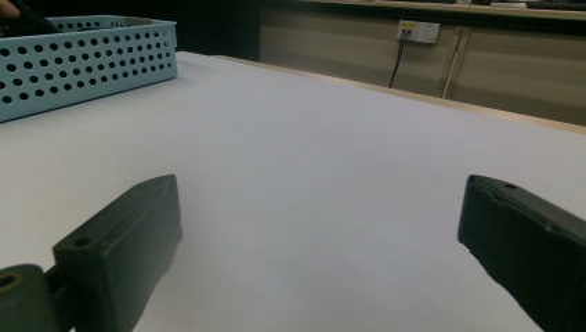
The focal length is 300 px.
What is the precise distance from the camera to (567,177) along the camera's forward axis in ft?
0.867

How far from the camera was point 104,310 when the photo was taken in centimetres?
5.8

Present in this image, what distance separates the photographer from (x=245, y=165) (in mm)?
271

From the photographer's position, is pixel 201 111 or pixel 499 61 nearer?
pixel 201 111

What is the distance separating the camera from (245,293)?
6.41 inches

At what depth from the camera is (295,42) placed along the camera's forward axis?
165.1cm

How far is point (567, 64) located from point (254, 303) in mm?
1516

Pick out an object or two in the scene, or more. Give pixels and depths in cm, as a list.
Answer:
- basket (83, 62): 36.8 cm

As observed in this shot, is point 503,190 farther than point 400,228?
No

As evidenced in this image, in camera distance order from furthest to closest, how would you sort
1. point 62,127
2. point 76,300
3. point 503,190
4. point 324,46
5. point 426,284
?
point 324,46, point 62,127, point 426,284, point 503,190, point 76,300

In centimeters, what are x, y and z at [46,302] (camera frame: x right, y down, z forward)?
(-4.2, 2.3, 5.1)

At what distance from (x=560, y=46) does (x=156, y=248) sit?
1.548 meters

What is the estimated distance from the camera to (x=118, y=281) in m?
0.060

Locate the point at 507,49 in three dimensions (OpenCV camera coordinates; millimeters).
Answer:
(871, -471, 1205)

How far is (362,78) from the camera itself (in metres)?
1.554

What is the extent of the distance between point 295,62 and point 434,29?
73.5cm

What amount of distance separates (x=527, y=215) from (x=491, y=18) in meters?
1.416

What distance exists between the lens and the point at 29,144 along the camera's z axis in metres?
0.292
